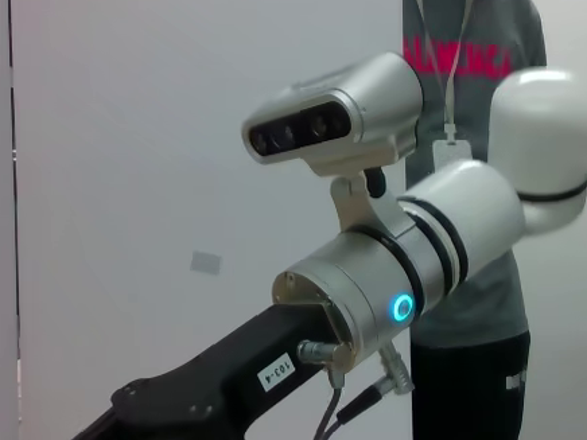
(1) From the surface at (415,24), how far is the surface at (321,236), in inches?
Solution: Approximately 15.6in.
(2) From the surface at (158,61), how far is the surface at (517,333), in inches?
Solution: Approximately 27.3in.
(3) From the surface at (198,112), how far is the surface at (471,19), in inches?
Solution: Approximately 17.3in.
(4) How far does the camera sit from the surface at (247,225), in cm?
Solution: It's 81.3cm away.
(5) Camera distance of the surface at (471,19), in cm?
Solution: It's roughly 107.3cm from the lens.
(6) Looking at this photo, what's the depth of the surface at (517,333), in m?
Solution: It's about 1.218m away.
